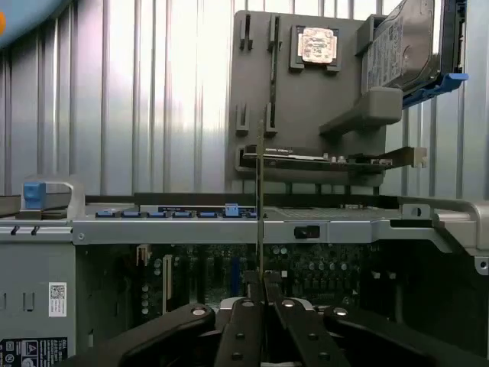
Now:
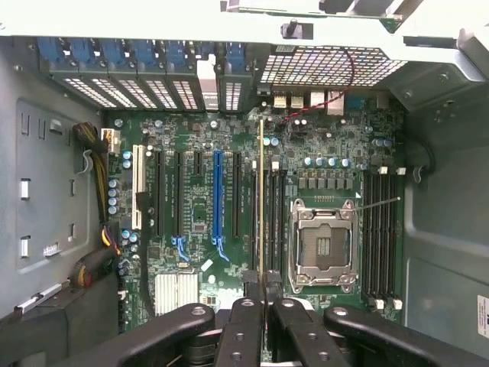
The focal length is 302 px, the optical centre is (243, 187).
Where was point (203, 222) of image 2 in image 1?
hidden
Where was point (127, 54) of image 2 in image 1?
hidden
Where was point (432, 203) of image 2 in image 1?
[417, 308]
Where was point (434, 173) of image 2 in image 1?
[420, 281]
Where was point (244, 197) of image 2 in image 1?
hidden
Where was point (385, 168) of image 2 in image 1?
[378, 274]
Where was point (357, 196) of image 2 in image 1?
[354, 292]
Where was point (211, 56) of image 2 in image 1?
hidden
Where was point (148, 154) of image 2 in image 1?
[176, 264]
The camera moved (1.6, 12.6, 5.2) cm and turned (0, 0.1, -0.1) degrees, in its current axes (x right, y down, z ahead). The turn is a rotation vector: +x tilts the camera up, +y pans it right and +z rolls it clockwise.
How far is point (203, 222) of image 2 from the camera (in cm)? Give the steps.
In image 1: hidden, so can't triangulate
Depth by eye ~ 32.1 cm
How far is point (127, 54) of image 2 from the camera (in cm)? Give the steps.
In image 1: hidden, so can't triangulate
Depth by eye ~ 20.7 cm
